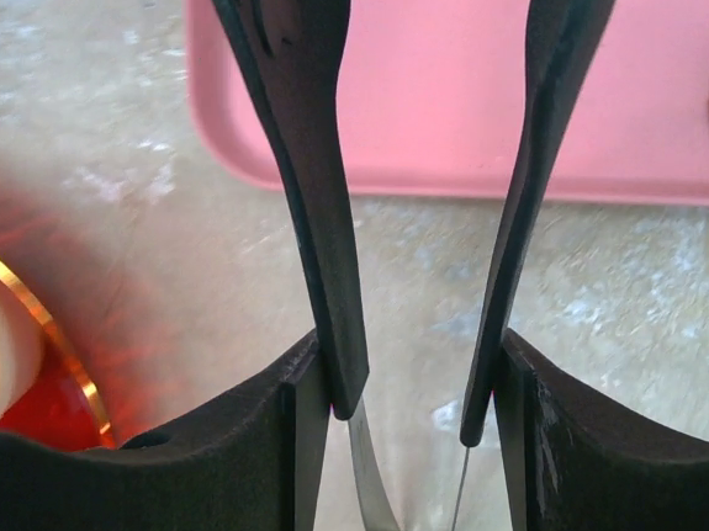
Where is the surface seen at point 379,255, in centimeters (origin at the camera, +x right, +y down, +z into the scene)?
(1.0, -0.4, 20.5)

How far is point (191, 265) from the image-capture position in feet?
0.718

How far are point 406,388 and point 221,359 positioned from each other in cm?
7.6

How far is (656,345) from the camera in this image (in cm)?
19.1

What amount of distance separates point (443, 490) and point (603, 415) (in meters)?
0.151

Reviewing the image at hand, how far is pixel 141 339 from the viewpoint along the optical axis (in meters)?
0.228

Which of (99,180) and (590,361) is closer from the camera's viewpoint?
(590,361)

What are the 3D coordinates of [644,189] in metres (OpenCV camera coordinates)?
(0.104, -0.028, 0.182)

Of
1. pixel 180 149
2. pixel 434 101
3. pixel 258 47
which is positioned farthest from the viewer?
pixel 180 149

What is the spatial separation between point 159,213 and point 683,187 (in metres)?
0.196

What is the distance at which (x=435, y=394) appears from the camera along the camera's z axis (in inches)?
8.24

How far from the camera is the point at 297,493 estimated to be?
4.04 inches

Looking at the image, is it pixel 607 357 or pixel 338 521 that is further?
pixel 338 521

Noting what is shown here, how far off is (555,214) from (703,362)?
0.081 meters

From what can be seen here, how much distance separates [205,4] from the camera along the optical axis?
199 millimetres

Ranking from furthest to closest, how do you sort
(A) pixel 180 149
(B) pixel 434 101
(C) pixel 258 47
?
(A) pixel 180 149
(B) pixel 434 101
(C) pixel 258 47

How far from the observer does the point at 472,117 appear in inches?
7.45

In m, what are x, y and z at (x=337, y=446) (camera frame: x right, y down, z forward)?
(-0.007, 0.075, 0.221)

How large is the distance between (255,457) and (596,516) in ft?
0.153

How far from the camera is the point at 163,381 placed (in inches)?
9.02

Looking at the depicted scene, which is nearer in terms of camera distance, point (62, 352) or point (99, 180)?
point (62, 352)

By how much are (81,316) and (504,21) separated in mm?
199

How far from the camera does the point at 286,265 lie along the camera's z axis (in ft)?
0.697
